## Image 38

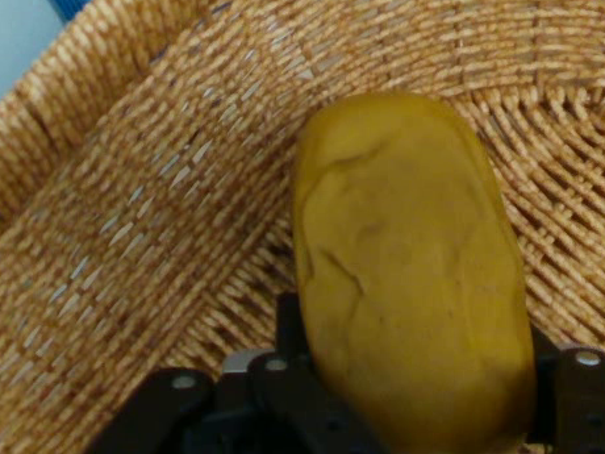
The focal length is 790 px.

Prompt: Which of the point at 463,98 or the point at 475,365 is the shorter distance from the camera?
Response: the point at 475,365

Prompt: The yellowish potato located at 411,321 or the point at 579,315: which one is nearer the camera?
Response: the yellowish potato located at 411,321

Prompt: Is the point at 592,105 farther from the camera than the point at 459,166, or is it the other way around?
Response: the point at 592,105

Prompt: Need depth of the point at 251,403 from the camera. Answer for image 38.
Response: 140 millimetres

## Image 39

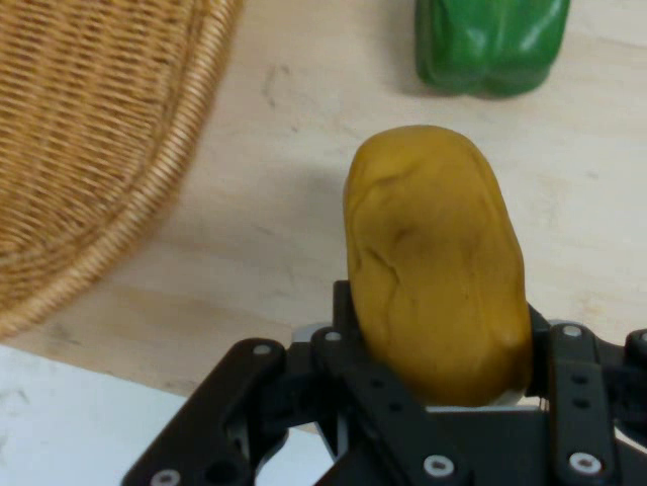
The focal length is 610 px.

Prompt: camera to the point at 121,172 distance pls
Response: 297 millimetres

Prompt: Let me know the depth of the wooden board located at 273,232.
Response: 291 millimetres

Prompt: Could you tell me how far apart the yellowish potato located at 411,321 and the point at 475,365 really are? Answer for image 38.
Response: 14 millimetres

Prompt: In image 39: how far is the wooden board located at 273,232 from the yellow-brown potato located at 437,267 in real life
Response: 148 millimetres

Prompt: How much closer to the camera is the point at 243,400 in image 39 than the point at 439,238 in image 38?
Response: 38 millimetres

